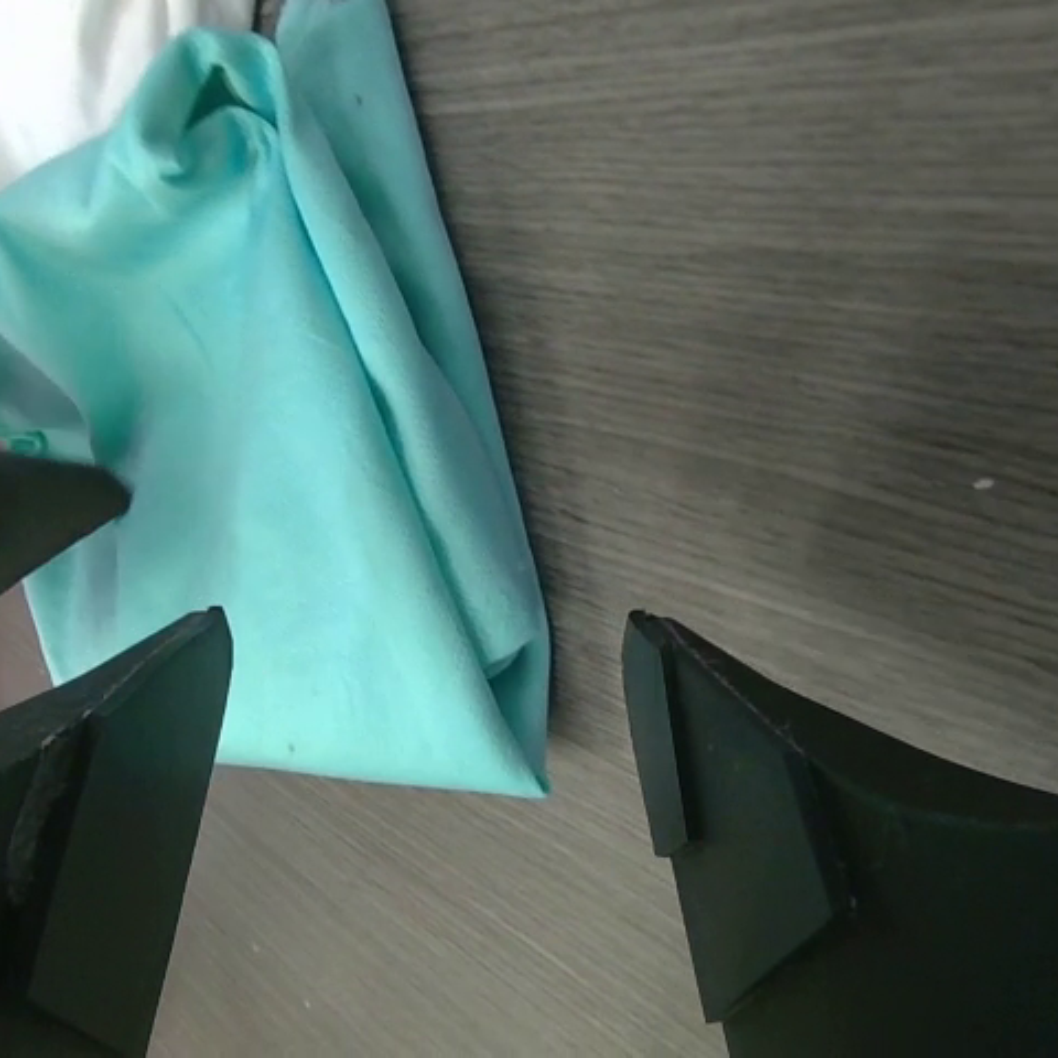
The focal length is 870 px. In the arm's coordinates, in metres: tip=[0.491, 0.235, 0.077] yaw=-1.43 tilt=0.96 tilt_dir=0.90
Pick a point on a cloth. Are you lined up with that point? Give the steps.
Cloth: pixel (214, 303)
Spot straight below the gripper: (609, 567)
Offset right in the picture ≈ -0.097 m
Offset up in the picture ≈ 0.056 m
Picture right, in the arm's axes = (cos(yaw), sin(yaw)) = (cos(-1.43), sin(-1.43)) = (0.140, -0.990)
Picture up, in the arm's axes = (-sin(yaw), cos(yaw)) = (0.990, 0.140)
Move = offset right × picture right + offset up × picture up = -0.097 × (0.140, -0.990) + 0.056 × (0.990, 0.140) = (0.042, 0.104) m
Target = tip + move = (0.491, 0.235) + (0.042, 0.104) = (0.533, 0.339) m
Distance to move = √(0.042² + 0.104²) = 0.112 m
Lined up (within 0.02 m)? 0.112 ≥ 0.02, so no
